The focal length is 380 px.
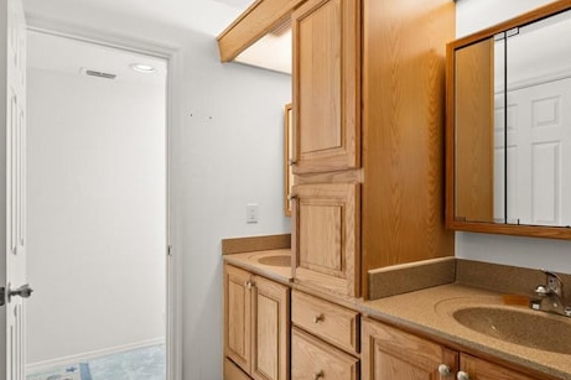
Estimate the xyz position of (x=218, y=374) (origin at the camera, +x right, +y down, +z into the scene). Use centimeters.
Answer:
(-41, 116, 240)

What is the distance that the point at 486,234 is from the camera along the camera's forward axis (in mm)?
1554

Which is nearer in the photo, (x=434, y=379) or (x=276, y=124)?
(x=434, y=379)

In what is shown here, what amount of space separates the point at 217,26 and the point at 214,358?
2080 millimetres

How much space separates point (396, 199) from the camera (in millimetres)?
1463

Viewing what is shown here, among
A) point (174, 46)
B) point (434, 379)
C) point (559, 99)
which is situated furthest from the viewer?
point (174, 46)

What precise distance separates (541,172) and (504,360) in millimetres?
769

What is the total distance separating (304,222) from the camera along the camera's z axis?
1679mm

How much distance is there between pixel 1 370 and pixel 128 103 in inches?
95.9

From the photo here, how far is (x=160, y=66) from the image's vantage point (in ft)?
9.18

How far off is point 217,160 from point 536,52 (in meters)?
1.76

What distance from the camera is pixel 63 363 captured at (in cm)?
287

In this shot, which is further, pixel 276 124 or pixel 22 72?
pixel 276 124

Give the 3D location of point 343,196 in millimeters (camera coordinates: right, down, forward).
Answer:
(226, 25, 1452)

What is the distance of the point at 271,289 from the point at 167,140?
1.09 meters

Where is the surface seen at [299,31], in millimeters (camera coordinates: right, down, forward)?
(65, -697, 1704)

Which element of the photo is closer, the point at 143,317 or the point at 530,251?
the point at 530,251

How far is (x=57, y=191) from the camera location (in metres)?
2.96

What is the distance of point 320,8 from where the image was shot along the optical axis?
157 cm

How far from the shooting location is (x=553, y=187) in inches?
51.7

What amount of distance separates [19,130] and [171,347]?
4.56 feet

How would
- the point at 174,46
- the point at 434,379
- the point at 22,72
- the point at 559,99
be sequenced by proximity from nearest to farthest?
1. the point at 434,379
2. the point at 559,99
3. the point at 22,72
4. the point at 174,46

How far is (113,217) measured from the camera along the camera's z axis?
3.15m
